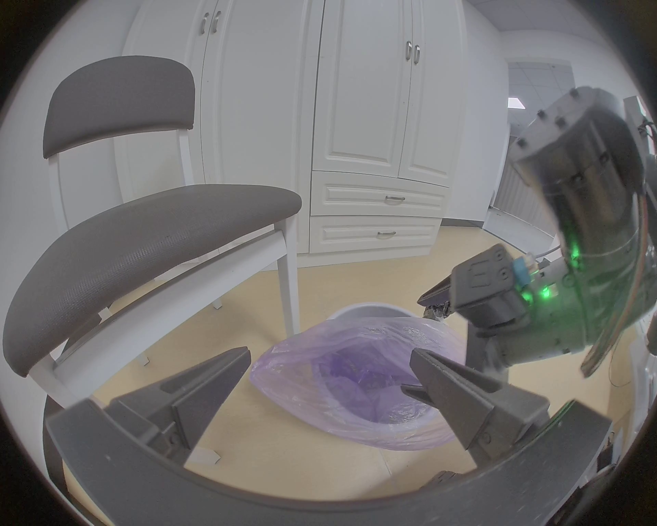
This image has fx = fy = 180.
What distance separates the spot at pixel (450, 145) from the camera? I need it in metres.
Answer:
About 0.698m from the camera.
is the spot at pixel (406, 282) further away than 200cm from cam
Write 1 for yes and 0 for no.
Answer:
0
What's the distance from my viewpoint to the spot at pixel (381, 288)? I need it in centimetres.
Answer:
Estimated at 76.5cm.
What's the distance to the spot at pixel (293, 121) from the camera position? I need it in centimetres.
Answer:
51.2cm or so.
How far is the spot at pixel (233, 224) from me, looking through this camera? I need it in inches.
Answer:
I'd say 5.9in.
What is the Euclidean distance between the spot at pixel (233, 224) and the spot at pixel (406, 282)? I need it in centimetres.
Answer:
About 82.0cm, straight-line.
